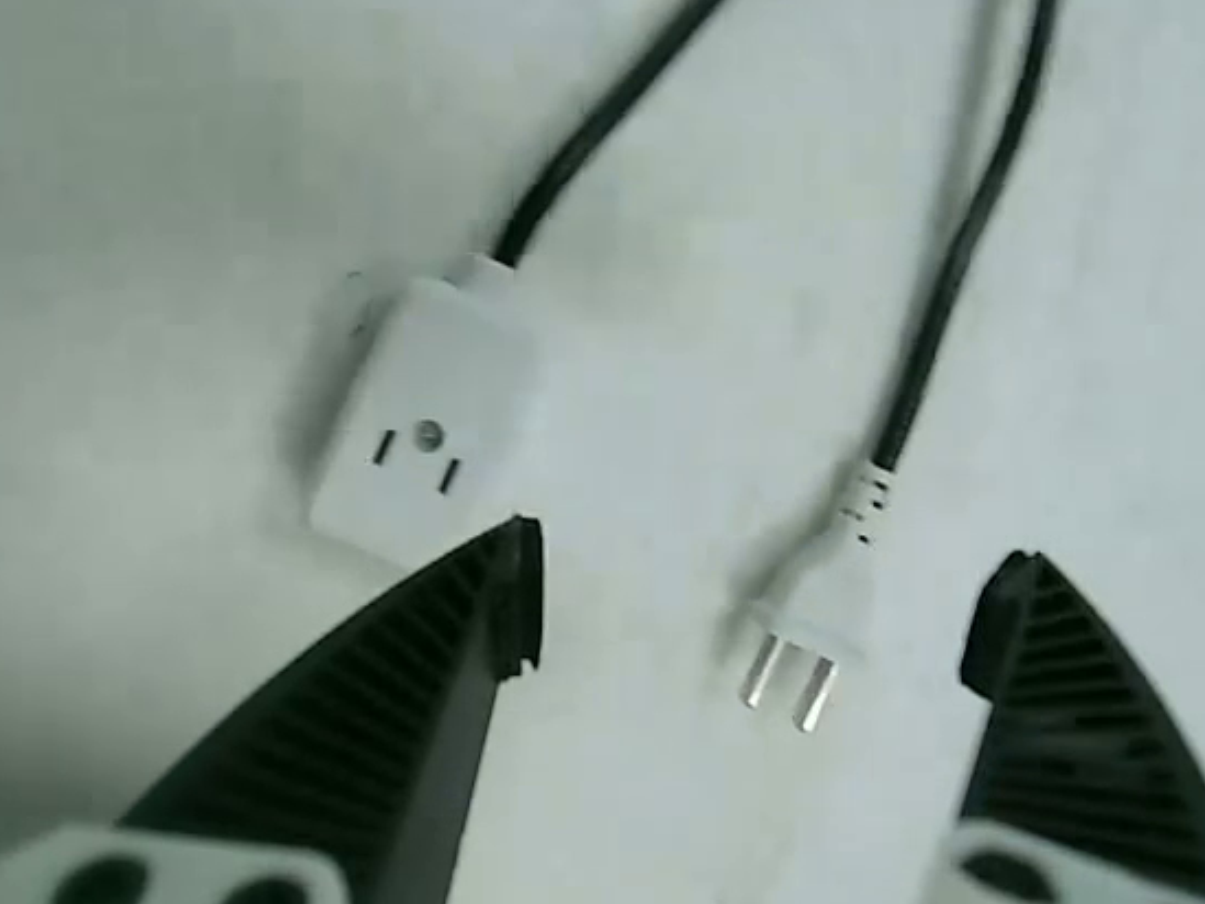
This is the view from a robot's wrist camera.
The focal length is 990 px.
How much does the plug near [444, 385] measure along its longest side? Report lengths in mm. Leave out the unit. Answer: 56
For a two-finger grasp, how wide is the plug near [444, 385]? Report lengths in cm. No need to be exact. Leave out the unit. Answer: 3
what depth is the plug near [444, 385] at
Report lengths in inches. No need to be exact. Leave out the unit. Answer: 7
